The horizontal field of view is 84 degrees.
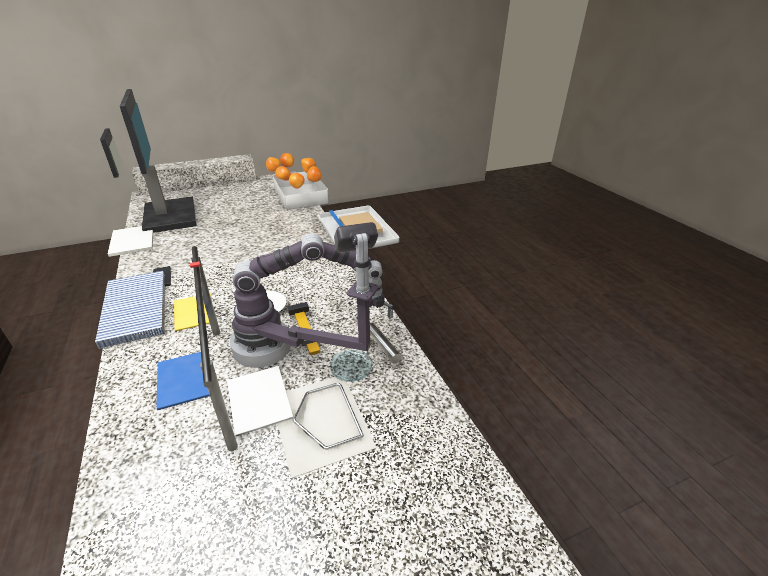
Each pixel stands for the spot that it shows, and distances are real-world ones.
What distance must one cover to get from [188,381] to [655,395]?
88.65 inches

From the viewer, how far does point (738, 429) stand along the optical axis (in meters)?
2.068

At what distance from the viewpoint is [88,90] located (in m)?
3.058

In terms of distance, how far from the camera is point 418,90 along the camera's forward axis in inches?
156.79

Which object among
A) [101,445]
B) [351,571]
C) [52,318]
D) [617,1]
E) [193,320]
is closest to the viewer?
[351,571]

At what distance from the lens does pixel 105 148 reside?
6.399 feet

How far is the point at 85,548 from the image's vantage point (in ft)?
2.680

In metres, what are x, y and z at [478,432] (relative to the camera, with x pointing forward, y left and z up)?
(1.038, -0.229, -0.350)

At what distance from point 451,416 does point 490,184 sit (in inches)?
159.47

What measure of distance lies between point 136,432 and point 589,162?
5016 mm

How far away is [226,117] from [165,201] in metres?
1.703

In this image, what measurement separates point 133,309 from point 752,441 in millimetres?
2698

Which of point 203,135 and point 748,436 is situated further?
point 203,135

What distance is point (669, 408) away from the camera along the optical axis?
7.124ft

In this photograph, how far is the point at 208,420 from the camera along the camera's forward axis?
1.063m

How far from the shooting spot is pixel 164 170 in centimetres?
221.9

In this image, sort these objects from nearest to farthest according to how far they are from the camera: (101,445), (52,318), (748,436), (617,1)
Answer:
(101,445) → (748,436) → (52,318) → (617,1)

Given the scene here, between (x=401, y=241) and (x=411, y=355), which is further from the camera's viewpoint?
(x=401, y=241)

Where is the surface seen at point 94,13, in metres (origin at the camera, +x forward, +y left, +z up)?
(2.857, 1.931, 1.831)

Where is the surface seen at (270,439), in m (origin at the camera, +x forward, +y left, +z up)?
(1.018, 0.270, -0.360)

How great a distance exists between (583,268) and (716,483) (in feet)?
5.740

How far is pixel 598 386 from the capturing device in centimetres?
229.1

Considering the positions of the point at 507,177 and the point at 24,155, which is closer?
the point at 24,155
